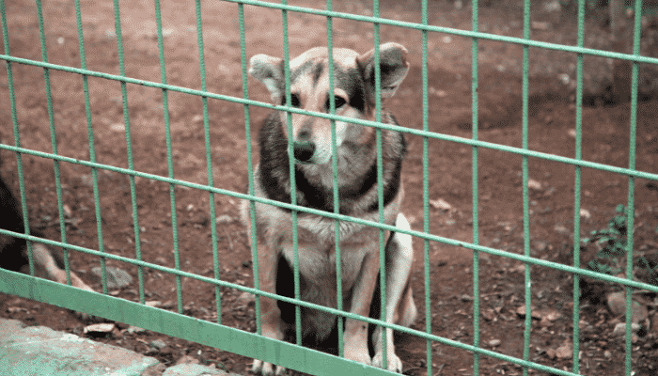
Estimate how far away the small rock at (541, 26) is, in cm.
779.7
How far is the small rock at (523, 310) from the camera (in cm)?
378.3
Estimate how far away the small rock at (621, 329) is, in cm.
353.3
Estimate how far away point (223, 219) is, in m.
4.699
